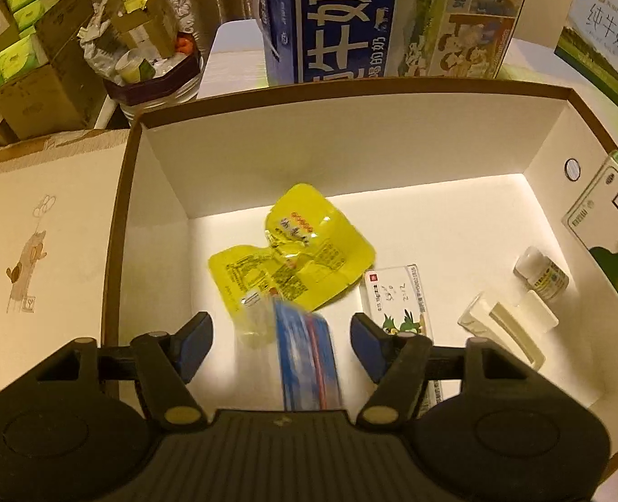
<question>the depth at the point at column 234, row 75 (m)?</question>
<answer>0.372</answer>
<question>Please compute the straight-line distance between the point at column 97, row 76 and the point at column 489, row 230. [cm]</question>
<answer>112.4</answer>
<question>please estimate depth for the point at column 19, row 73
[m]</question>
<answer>0.524</answer>
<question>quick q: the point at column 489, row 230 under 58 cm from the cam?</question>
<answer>yes</answer>
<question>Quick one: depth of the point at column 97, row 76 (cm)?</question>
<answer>81.1</answer>
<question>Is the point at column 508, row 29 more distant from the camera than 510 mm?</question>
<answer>no</answer>
